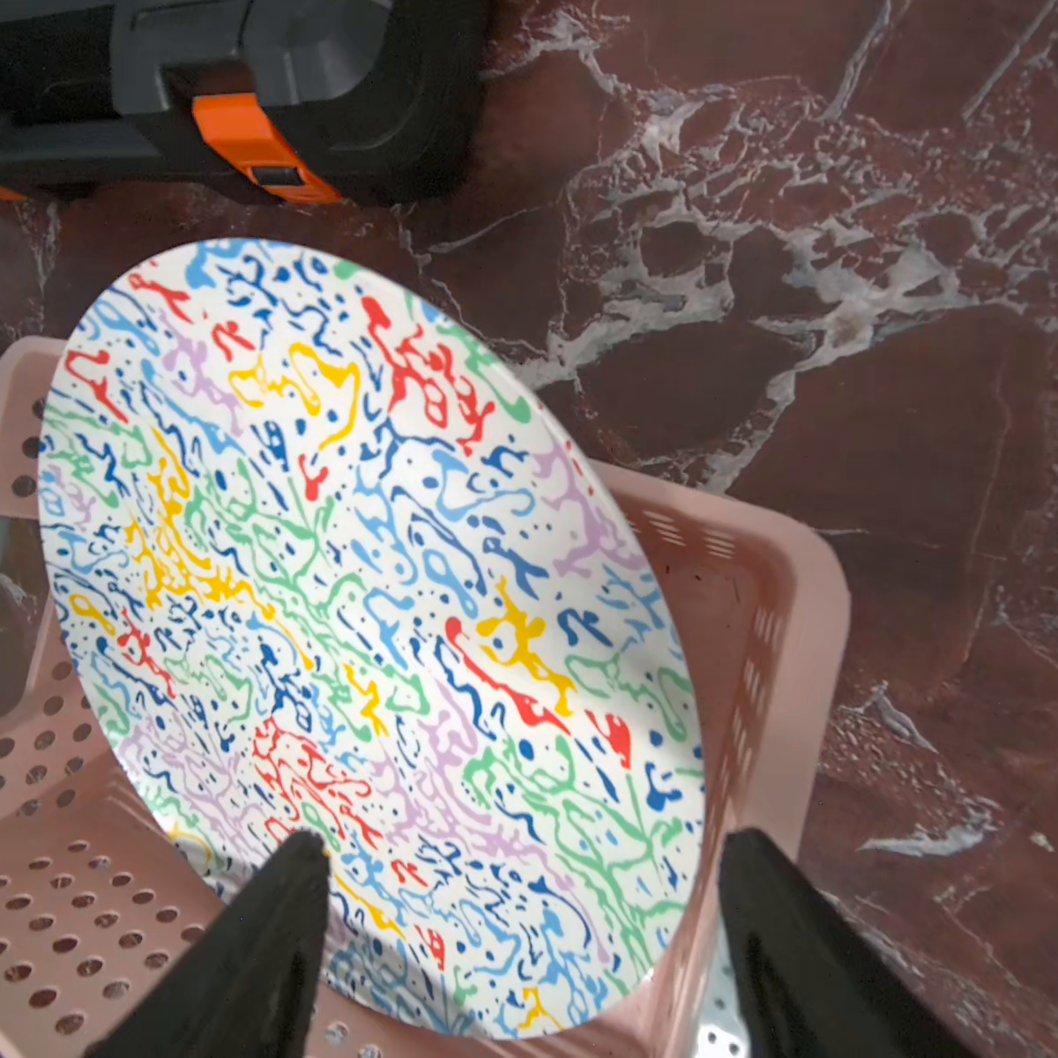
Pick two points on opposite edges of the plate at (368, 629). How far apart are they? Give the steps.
Real size: about 23.5 cm
Edge pixels: (131, 271), (609, 1005)
Size in pixels = sqrt((609 - 131)^2 + (1005 - 271)^2) = 876 px
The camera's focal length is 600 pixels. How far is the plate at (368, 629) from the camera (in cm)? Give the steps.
Depth = focal length * real size / size in pixels = 600 * 23.5 / 876 = 16.1 cm
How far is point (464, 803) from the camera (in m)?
0.181
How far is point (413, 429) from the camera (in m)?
0.150
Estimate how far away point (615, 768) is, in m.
0.154
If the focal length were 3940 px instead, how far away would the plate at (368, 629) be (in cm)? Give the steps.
Depth = focal length * real size / size in pixels = 3940 * 23.5 / 876 = 105.7 cm
